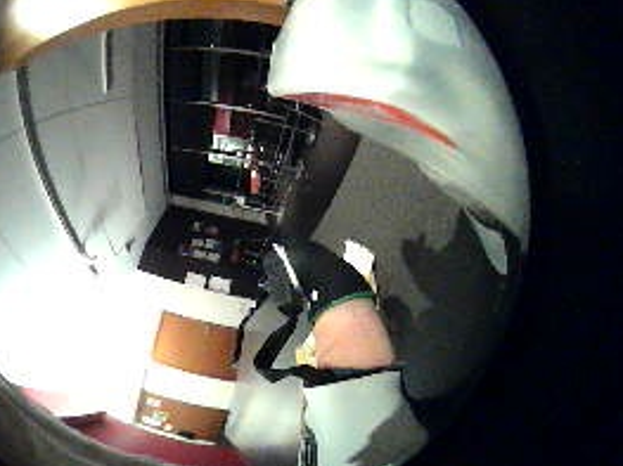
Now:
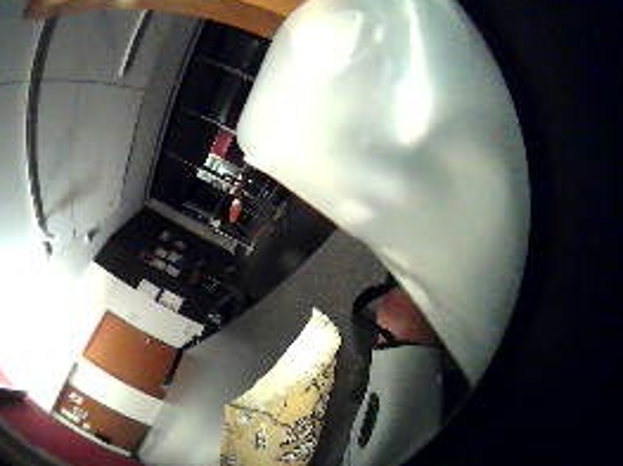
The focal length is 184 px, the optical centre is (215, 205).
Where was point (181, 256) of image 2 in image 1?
[217, 241]
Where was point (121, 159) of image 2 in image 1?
[134, 167]
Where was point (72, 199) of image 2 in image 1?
[101, 219]
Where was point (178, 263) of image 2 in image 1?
[217, 248]
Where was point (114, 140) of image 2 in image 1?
[121, 153]
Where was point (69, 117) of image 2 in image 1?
[73, 146]
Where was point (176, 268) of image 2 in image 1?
[216, 253]
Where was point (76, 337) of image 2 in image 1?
[140, 344]
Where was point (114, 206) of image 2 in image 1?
[142, 213]
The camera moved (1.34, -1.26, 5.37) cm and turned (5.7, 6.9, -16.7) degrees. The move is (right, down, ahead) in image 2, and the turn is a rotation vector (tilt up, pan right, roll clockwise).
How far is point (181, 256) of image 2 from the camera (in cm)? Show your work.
Match in image 1: (217, 241)
Lens distortion: small
Corrected for the turn = (217, 241) rotated by (-5.7, -6.9, 16.7) degrees = (181, 256)
Disparity in x = 181 - 181 = 0 px, too small to triangulate
Estimated depth ≈ 379.9 cm
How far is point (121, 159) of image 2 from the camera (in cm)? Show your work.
Match in image 1: (134, 167)
Lens distortion: too large to triangulate
Estimated depth ≈ 286.8 cm
